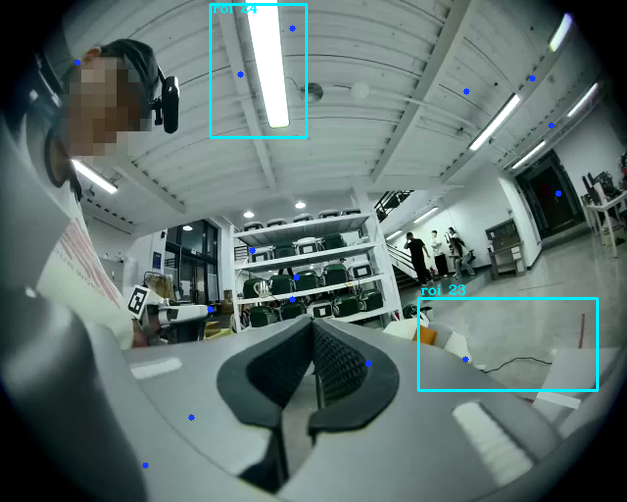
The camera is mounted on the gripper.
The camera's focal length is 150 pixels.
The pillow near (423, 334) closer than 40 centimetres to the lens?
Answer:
nope
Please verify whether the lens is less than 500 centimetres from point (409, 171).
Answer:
yep
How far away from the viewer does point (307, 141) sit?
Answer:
180 centimetres
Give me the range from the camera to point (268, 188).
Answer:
255 centimetres
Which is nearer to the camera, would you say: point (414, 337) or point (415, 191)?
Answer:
point (414, 337)
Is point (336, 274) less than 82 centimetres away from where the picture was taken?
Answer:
nope
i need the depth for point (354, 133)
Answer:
175 centimetres
